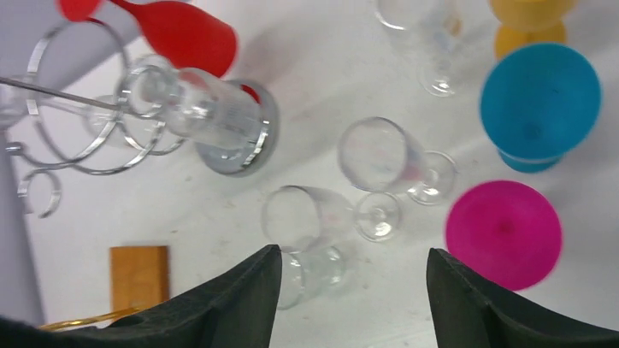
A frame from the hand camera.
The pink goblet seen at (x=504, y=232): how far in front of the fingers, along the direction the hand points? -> The pink goblet seen at (x=504, y=232) is 8.2 cm ahead.
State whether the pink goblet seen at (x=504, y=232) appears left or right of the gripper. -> Should be right.
